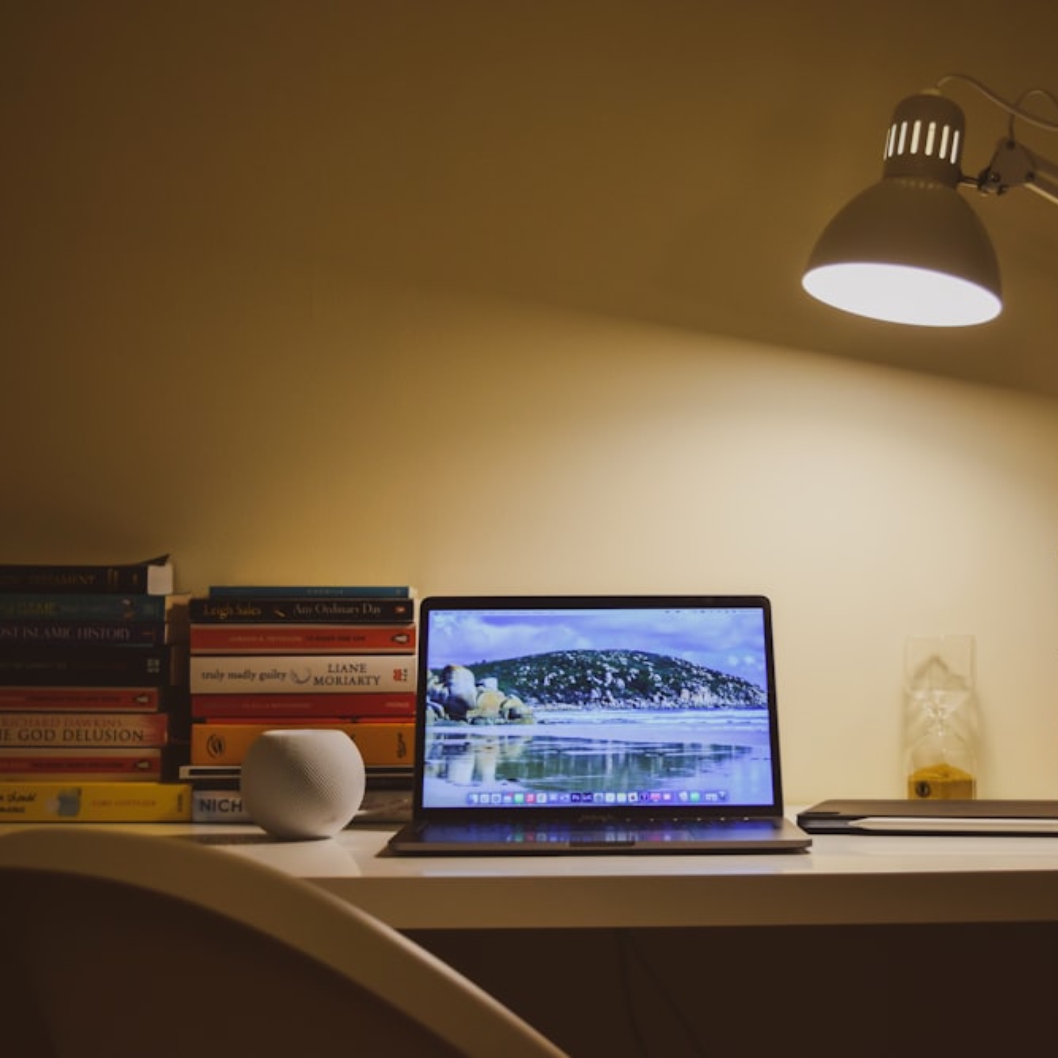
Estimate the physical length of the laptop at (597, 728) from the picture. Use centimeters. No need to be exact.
30 centimeters
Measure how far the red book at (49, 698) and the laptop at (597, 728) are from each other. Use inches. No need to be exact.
19 inches
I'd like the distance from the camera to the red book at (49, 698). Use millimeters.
1838 millimeters
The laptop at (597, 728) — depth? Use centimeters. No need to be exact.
179 centimeters
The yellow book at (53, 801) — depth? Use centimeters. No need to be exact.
182 centimeters
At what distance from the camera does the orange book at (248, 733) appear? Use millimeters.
1833 millimeters
